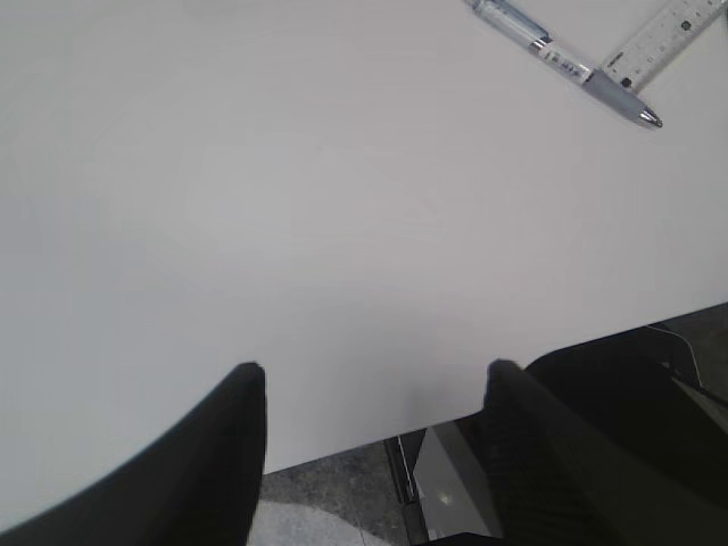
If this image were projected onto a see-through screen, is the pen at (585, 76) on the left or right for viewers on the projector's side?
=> right
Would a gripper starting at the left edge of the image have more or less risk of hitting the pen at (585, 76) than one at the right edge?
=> less
